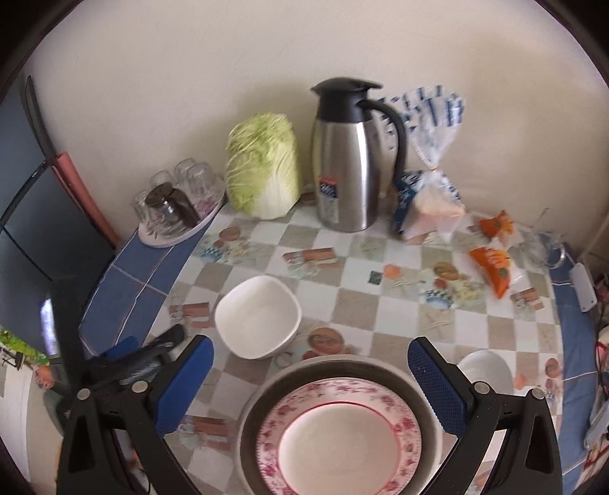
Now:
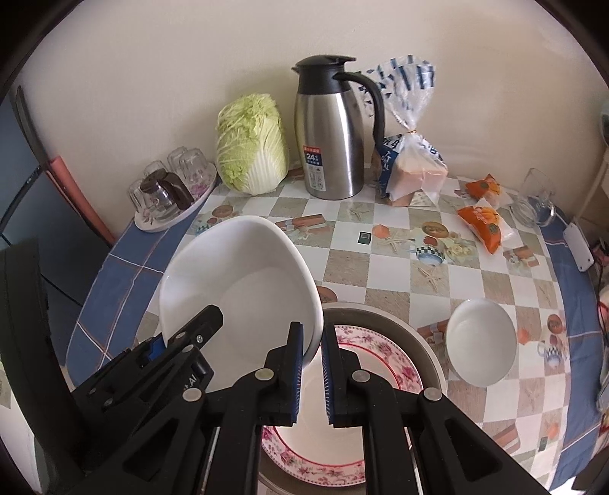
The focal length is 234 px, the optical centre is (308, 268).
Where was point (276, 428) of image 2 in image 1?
[280, 467]
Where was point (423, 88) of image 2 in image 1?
[450, 125]
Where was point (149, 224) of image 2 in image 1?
[153, 237]
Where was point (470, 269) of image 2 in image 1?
[476, 314]
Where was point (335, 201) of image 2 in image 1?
[346, 234]
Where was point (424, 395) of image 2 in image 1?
on the gripper
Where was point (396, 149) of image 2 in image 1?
[415, 186]
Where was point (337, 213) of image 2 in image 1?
[348, 247]
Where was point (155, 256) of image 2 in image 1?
[158, 275]
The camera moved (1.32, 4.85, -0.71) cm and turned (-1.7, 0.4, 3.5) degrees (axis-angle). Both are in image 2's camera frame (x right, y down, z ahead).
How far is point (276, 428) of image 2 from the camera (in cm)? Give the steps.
Same point in image 1: (280, 467)
Lens distortion: too large to triangulate
Depth by eye: about 20.9 cm
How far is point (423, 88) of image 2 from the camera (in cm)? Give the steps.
Same point in image 1: (450, 125)
Lens distortion: too large to triangulate
Depth by eye: about 23.5 cm
